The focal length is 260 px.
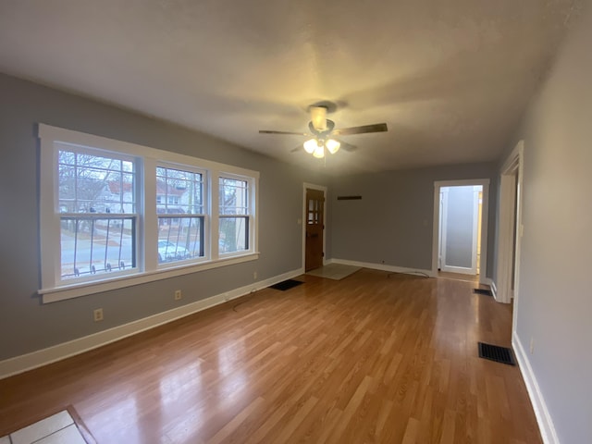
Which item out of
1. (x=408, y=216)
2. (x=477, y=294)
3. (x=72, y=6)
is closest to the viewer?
(x=72, y=6)

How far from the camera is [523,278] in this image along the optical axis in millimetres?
2404

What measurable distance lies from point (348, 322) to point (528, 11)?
3.05 meters

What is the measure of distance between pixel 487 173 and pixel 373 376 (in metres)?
4.61

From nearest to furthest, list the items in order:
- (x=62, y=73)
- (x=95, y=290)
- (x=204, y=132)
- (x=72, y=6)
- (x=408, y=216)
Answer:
(x=72, y=6), (x=62, y=73), (x=95, y=290), (x=204, y=132), (x=408, y=216)

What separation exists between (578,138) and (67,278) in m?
3.88

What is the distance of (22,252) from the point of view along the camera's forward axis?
2.14 m

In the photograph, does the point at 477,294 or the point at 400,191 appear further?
the point at 400,191

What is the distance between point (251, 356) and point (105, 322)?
1.54 meters

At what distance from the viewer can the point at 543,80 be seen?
75.4 inches

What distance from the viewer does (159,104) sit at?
2561 mm

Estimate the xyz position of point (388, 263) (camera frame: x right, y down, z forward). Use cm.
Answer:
(218, 96, 603)

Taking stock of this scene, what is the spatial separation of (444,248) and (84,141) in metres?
6.80

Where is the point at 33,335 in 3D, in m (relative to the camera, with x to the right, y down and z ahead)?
(-2.24, 0.97, 2.20)

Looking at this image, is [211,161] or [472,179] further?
[472,179]

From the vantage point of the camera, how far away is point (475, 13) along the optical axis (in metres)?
1.33

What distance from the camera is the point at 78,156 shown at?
248 centimetres

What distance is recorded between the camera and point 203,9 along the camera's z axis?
1.35 meters

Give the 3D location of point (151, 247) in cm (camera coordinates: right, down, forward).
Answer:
(-168, 30, 300)

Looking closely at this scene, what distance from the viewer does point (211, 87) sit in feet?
7.15

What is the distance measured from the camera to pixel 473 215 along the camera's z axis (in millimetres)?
5871

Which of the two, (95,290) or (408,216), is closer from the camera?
(95,290)

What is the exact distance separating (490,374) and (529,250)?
111 cm
